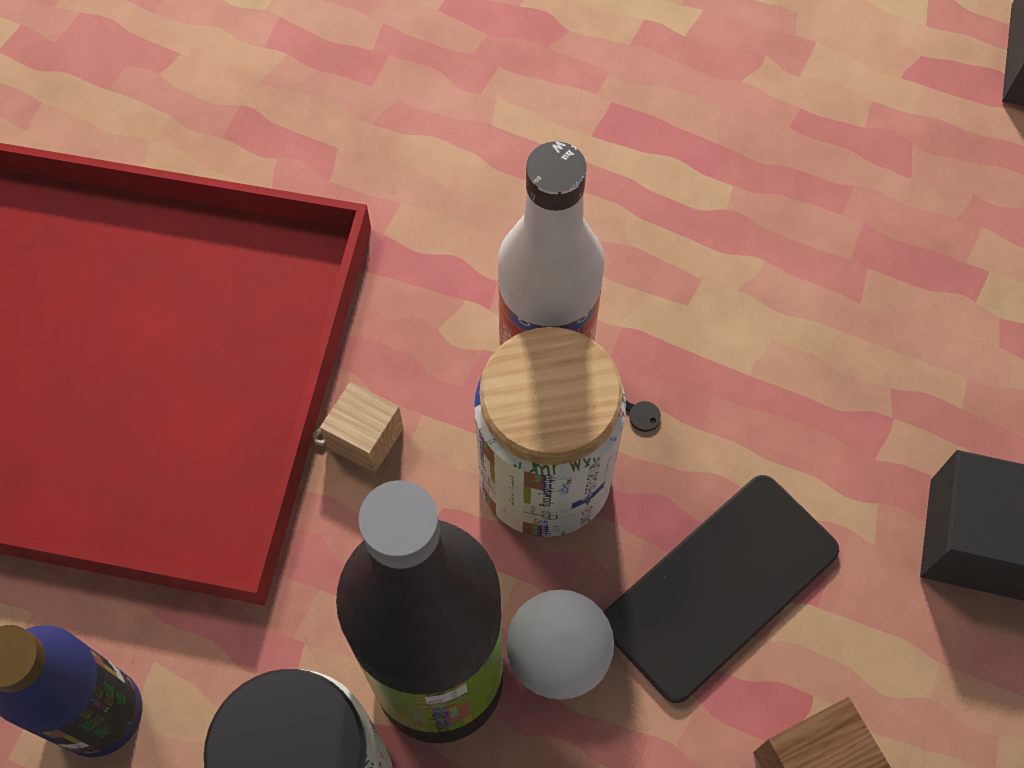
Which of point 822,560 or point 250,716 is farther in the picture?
point 822,560

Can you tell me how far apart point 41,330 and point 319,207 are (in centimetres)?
20.2

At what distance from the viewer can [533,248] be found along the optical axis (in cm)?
68.0

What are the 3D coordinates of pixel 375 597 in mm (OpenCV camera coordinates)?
(-58, 91, 545)

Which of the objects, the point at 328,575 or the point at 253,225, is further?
the point at 253,225

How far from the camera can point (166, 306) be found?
2.816 ft

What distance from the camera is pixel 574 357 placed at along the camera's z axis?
0.696 meters

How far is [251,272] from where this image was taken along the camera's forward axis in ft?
2.851

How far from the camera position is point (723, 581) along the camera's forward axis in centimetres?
77.5

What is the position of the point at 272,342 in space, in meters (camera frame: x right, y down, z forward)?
(-0.159, -0.028, 0.847)

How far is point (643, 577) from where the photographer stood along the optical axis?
0.777 m

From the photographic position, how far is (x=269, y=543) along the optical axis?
76.3cm

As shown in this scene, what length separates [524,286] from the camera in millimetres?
700

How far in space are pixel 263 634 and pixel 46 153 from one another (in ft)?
1.210

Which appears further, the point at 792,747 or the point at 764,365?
the point at 764,365

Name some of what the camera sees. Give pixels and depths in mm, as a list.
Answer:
- bottle [551,251]: 677 mm
- key [643,415]: 825 mm

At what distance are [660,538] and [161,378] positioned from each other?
340mm

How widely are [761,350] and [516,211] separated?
19.5cm
